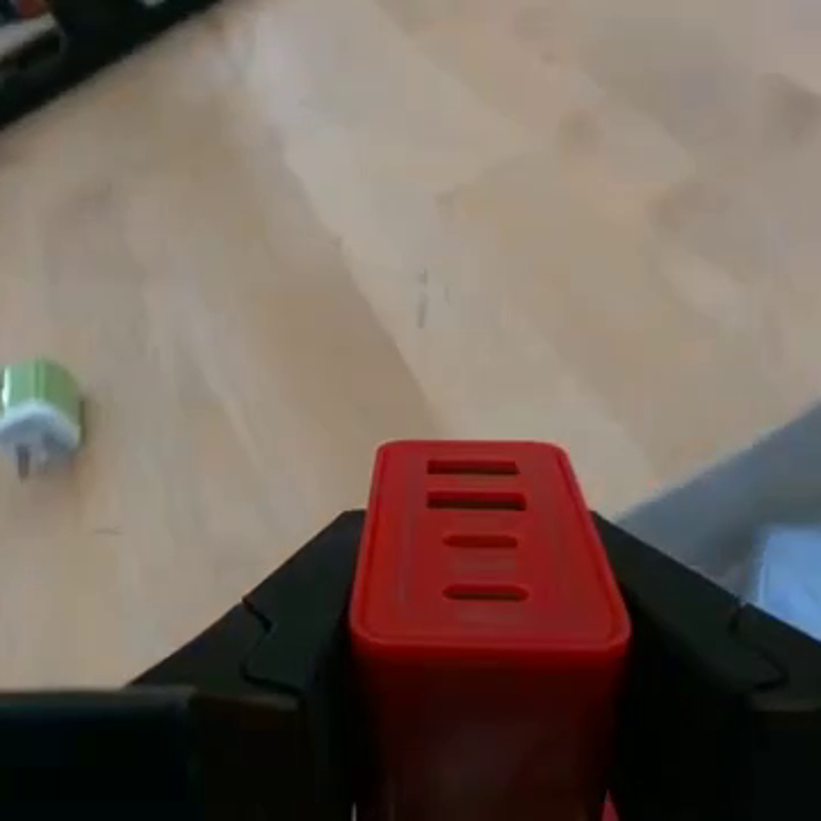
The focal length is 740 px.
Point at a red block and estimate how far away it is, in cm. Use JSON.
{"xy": [480, 568], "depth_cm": 7.7}
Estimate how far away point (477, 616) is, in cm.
7.0
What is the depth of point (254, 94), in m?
0.42
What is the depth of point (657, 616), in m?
0.07
